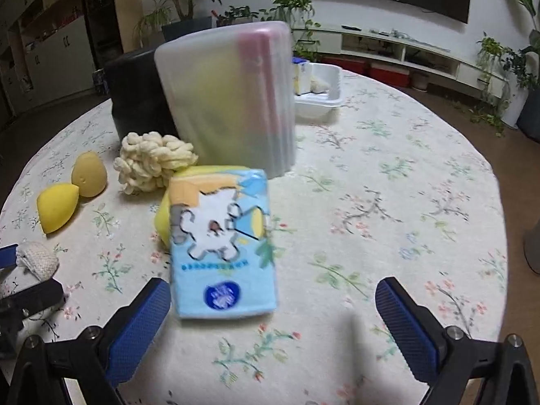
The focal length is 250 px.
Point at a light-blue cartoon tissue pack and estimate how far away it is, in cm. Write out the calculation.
Position in the image: (222, 250)
Endpoints: (170, 247), (270, 241)
Span in pixels = √((270 − 170)² + (247 − 241)²) = 100 px
Real span ≈ 5.1 cm
Distance = focal length × real span ÷ span in pixels = 250 × 5.1 ÷ 100 = 12.8 cm
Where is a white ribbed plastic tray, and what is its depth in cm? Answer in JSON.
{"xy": [313, 106], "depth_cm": 26.1}
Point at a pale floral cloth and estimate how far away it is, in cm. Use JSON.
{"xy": [385, 191], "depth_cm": 19.9}
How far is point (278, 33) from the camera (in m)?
0.140
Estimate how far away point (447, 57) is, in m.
1.277
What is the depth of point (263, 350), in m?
0.119
